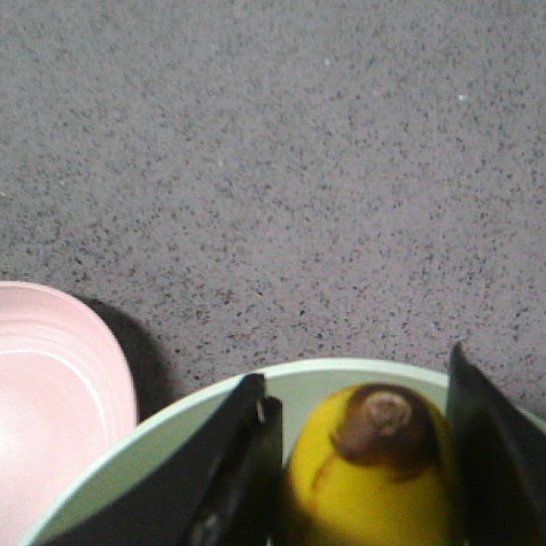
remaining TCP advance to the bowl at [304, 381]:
4.6 centimetres
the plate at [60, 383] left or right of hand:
Left
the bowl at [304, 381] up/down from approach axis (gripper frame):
2.2 centimetres down
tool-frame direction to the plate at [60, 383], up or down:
Down
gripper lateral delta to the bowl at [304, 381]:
1.7 centimetres to the left
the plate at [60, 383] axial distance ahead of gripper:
14.5 centimetres
